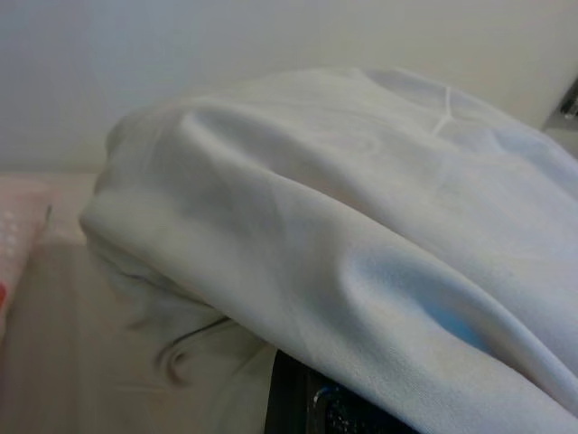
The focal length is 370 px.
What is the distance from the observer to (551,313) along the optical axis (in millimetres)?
72

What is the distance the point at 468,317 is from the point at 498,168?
2.86 inches

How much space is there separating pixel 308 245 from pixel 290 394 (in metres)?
0.027

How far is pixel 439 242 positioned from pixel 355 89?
108 mm

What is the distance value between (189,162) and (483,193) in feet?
0.270

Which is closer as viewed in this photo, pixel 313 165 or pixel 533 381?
pixel 533 381

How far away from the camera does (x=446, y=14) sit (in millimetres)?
815

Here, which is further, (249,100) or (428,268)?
(249,100)

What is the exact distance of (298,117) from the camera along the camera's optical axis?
125mm

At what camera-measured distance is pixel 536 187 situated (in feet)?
0.387

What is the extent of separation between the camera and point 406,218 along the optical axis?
81 mm

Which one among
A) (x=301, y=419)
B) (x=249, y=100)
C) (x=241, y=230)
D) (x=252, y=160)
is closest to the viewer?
(x=301, y=419)

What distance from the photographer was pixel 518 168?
12.7 centimetres

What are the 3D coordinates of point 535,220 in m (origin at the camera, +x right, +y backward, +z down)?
(0.064, -0.098, 0.000)

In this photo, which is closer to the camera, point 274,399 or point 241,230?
point 274,399

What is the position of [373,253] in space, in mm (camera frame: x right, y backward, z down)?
(15, -69, 6)

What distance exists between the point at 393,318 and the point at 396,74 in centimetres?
16.5

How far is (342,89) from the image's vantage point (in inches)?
6.26

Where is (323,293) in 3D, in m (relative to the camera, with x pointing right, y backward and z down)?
(0.006, -0.067, 0.014)

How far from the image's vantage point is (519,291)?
2.86 inches

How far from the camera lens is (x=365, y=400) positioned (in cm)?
6.1

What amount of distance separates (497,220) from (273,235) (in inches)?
2.21

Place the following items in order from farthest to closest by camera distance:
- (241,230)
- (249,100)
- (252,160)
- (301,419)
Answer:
(249,100)
(252,160)
(241,230)
(301,419)
